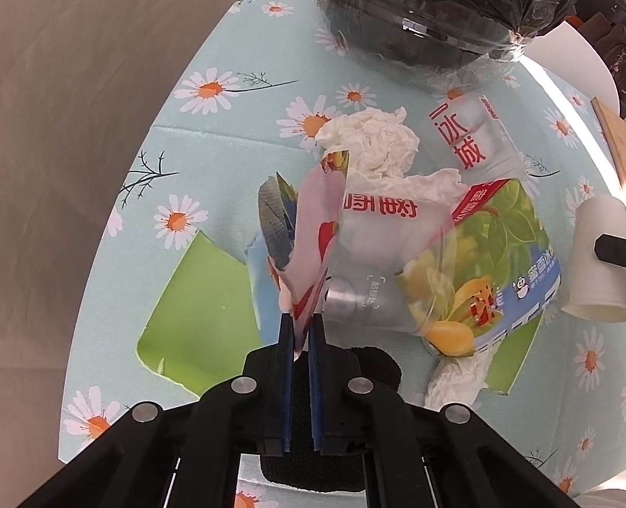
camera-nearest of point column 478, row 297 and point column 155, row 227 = point column 478, row 297
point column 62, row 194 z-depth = 14 inches
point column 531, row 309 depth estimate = 6 inches
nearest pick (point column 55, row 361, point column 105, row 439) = point column 105, row 439
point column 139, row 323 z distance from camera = 7 inches
